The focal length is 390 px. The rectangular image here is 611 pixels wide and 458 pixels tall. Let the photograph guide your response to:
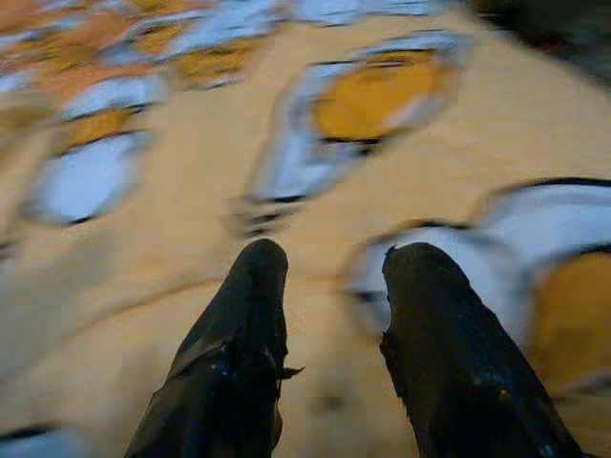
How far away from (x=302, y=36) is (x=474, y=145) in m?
0.276

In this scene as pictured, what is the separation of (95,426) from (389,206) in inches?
8.60

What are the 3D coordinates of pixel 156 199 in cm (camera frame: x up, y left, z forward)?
(2.2, 12.1, 31.5)

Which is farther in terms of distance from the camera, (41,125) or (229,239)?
(41,125)

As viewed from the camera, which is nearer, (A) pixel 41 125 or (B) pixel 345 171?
(B) pixel 345 171

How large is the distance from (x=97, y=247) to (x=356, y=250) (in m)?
0.198

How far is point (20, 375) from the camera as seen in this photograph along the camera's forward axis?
0.227 metres

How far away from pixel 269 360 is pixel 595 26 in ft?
3.743

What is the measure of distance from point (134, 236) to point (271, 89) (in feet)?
0.657

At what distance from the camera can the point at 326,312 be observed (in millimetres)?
226

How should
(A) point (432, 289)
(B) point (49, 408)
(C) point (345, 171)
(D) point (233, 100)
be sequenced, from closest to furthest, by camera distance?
(A) point (432, 289)
(B) point (49, 408)
(C) point (345, 171)
(D) point (233, 100)

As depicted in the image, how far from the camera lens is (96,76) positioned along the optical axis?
0.521 m

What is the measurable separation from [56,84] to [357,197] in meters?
0.495

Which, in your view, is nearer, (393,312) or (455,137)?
(393,312)

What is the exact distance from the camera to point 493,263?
0.228 m

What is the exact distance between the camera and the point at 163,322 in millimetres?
235

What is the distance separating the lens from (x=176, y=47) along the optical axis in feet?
1.735

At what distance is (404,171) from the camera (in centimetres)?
27.5

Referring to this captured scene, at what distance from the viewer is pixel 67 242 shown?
1.015 feet

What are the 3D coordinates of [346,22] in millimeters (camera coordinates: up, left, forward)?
(246, -49, 465)

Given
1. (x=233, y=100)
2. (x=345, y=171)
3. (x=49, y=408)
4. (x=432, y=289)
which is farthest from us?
(x=233, y=100)

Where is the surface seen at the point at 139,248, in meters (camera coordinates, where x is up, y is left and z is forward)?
(-0.016, 0.120, 0.282)

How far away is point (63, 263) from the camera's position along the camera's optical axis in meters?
0.294
